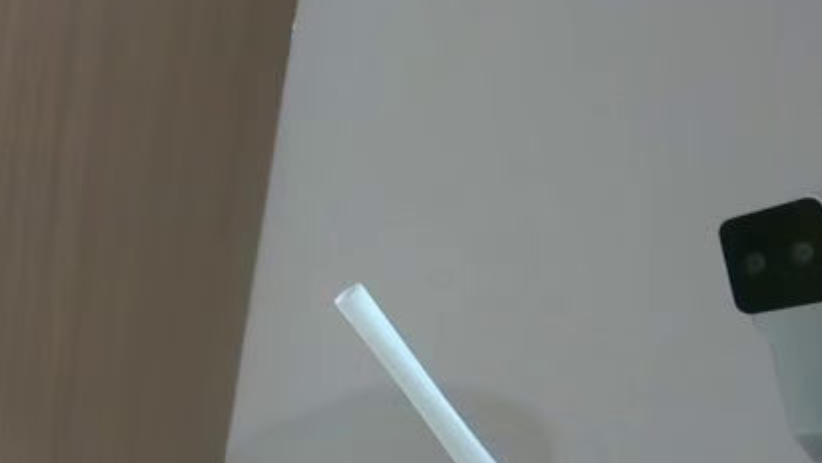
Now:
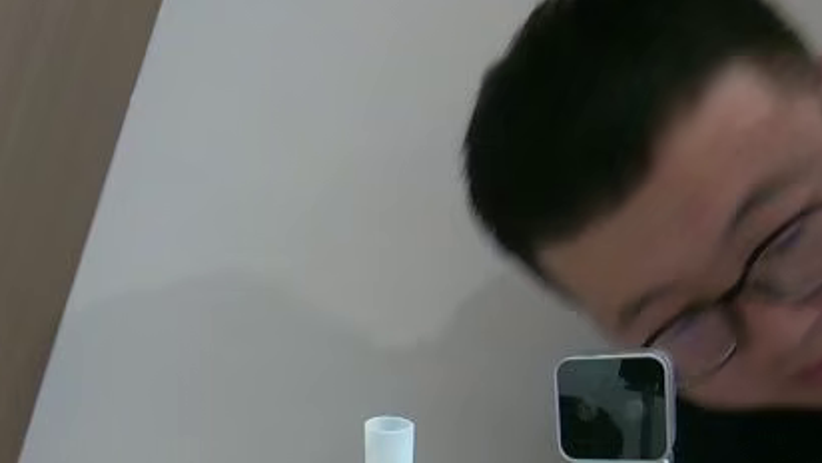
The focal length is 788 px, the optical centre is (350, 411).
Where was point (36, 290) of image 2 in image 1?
[227, 246]
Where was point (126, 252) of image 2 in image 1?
[305, 196]
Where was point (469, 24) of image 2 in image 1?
out of view
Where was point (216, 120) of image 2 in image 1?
[374, 48]
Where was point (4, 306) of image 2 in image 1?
[201, 266]
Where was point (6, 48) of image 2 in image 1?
[166, 25]
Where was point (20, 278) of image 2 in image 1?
[211, 238]
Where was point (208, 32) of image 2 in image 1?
out of view
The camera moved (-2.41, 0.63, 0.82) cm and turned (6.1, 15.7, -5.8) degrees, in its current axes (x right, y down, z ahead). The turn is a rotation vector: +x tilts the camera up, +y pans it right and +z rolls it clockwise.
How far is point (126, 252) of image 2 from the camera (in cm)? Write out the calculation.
In image 1: (305, 196)
Lens distortion: small
Without the rotation = (305, 196) rotated by (-6.1, -15.7, 5.8) degrees = (102, 261)
Shift in x = 102 − 126 = -24 px
Pixels from centre = 102 − 350 = -248 px
Depth = (focal length × move right − pixels from centre × move ahead) ÷ shift = (788 × (-2.41) − (-248) × 0.82) ÷ (-24) = (-1899.08 − (-203.36)) ÷ (-24) = -1695.72 ÷ (-24) = 70.7 cm
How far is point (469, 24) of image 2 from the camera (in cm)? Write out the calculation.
In image 1: out of view, so can't triangulate
Estimated depth ≈ 70.1 cm
